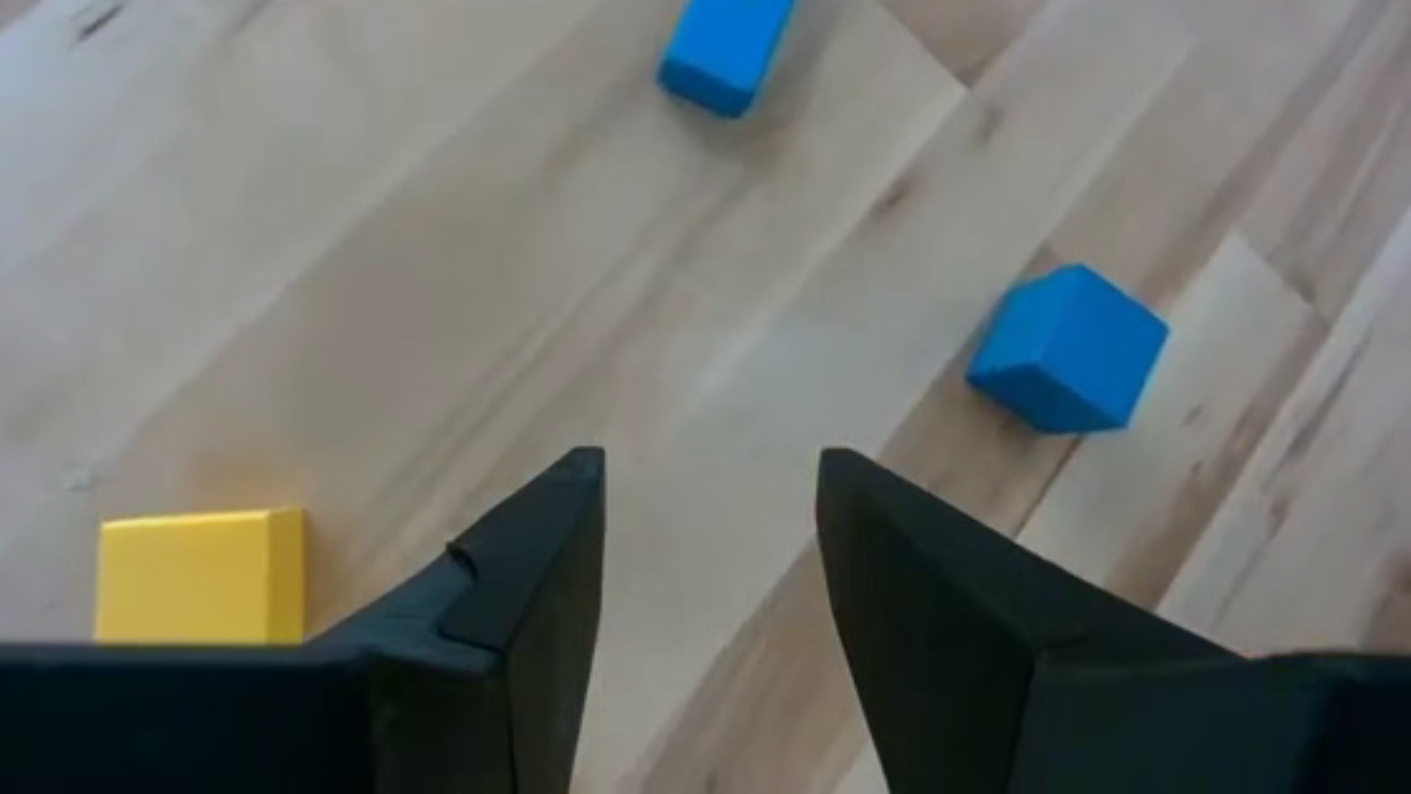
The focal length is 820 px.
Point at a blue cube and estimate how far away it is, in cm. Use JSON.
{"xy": [1074, 341], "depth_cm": 19.7}
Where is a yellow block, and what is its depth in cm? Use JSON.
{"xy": [200, 570], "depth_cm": 15.2}
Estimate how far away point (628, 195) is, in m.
0.21
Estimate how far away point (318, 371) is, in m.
0.19
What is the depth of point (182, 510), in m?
0.18
